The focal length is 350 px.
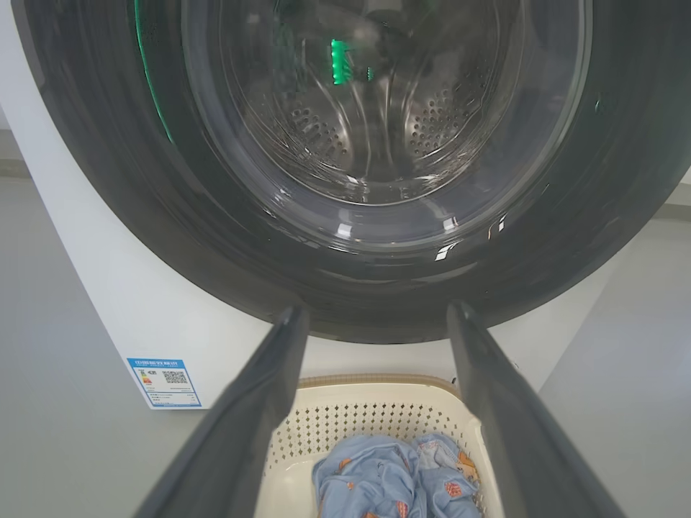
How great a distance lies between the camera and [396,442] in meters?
0.408

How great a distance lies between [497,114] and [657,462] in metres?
0.568

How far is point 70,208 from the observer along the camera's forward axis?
1.075 ft

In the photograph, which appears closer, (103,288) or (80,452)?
(103,288)

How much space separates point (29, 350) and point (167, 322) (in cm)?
38.9

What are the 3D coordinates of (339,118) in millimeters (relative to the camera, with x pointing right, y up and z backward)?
(-5, 132, -333)

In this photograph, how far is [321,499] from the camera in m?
0.405

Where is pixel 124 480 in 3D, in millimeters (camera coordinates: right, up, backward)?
(-271, -273, -462)

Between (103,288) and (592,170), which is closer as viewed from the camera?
(592,170)

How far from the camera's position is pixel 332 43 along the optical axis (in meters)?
0.296

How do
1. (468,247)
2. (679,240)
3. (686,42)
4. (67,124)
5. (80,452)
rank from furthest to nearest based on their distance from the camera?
(679,240), (80,452), (468,247), (67,124), (686,42)

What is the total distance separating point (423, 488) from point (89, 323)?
0.626 m

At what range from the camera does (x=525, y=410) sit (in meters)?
0.067

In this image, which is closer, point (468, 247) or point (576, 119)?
point (576, 119)

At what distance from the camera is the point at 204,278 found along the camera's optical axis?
0.336 metres

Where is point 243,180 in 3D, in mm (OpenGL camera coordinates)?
(-88, 68, -320)

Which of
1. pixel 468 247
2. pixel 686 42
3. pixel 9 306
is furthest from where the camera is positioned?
pixel 9 306

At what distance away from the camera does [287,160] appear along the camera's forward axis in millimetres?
338

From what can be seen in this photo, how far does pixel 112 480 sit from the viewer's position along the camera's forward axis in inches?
18.19

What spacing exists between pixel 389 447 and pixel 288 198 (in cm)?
29.7

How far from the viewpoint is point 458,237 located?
1.132 feet

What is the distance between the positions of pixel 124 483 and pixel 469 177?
0.544m

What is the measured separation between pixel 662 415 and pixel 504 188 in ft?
1.777
